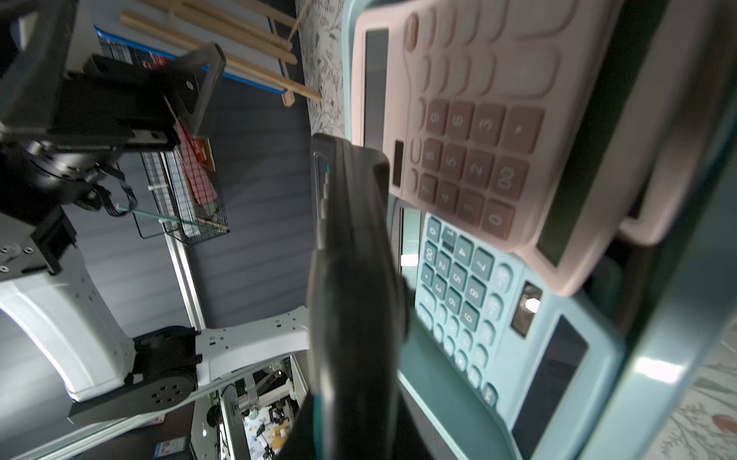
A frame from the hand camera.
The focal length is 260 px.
Prompt: How far would I have to move to get from the spot at x=136, y=76 to the spot at x=302, y=205 in a straight line? Measure in centimeters. Tell me briefly.
Response: 54.8cm

Prompt: Quick check: how far is the spot at x=551, y=199 from the spot at x=458, y=35? Measure in centimeters. Tell me briefly.
Response: Roughly 9.0cm.

Prompt: Along the viewing direction, how far away is the spot at x=71, y=20? Measure in centimeters. Answer in a sentence.
Response: That's 13.2cm.

